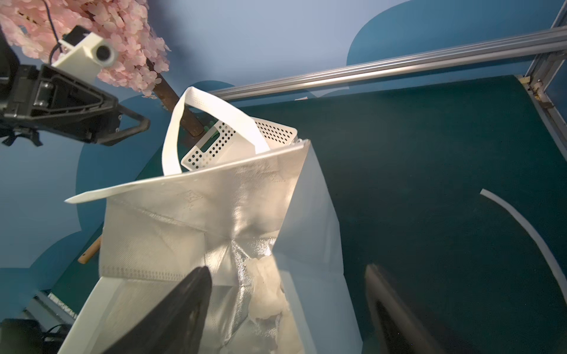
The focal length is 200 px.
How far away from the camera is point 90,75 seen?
0.27 meters

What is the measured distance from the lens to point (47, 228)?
0.61 metres

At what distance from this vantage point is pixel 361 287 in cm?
33.3

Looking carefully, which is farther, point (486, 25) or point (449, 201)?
point (486, 25)

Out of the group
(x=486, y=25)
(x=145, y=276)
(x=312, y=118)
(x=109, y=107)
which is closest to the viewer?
(x=145, y=276)

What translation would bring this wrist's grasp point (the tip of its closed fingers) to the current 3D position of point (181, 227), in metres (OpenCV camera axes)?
(-0.156, 0.034, 0.209)

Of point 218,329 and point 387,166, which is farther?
point 387,166

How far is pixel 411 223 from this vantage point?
0.36 metres

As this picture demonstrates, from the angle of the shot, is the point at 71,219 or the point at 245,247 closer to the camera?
the point at 245,247

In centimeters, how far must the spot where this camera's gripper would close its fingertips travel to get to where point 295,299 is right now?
4.6

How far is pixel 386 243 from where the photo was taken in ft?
1.17

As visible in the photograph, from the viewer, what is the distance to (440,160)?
41.0 centimetres

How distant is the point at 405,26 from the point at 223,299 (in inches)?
25.96

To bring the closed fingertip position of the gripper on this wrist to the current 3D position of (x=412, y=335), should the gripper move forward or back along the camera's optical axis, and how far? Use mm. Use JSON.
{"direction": "back", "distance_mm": 36}

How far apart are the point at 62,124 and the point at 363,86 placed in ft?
2.13

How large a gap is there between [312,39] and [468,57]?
1.177ft

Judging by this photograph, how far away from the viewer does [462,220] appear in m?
0.34

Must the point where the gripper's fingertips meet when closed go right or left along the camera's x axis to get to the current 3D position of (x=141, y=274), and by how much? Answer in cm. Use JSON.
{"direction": "left", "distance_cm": 16.3}

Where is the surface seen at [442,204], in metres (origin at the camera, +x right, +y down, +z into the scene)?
(0.290, 0.062, 0.360)

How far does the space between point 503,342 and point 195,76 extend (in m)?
0.98

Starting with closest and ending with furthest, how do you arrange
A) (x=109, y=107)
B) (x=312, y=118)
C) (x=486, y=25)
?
(x=109, y=107) → (x=486, y=25) → (x=312, y=118)

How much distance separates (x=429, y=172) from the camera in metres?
0.40

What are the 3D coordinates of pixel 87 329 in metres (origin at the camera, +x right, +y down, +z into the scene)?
(-0.174, 0.134, 0.177)

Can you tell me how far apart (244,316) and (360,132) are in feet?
1.53

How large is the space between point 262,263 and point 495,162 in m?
0.47

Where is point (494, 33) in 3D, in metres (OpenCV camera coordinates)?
(0.441, -0.261, 0.411)

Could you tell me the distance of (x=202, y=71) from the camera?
753mm
